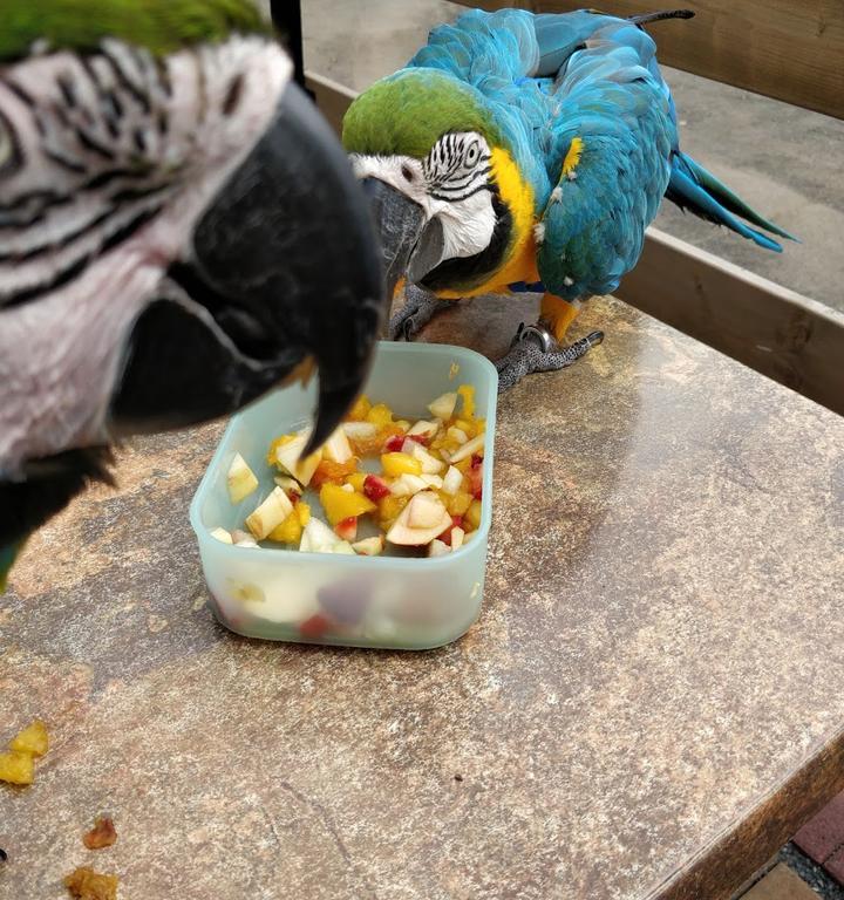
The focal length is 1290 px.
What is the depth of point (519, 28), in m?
0.779
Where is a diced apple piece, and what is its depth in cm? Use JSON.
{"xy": [420, 515], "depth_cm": 60.2}
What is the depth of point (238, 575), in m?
0.559
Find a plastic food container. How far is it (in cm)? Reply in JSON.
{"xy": [340, 578], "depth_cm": 55.9}
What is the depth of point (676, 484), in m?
0.663
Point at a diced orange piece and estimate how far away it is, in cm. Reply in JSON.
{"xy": [342, 503], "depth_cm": 62.0}
